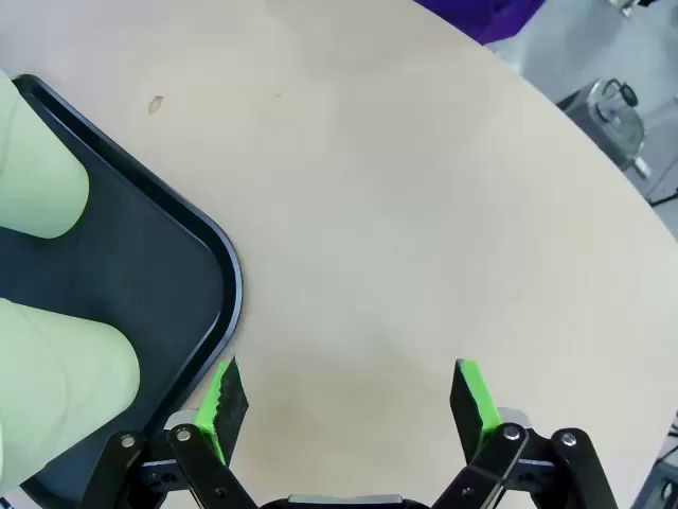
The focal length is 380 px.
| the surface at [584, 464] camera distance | 7.2 centimetres |
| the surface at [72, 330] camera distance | 15.6 centimetres |
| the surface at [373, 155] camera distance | 27.2 centimetres |
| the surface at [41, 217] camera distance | 19.3 centimetres |
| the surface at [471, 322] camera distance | 26.3 centimetres |
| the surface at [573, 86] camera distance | 128.6 centimetres |
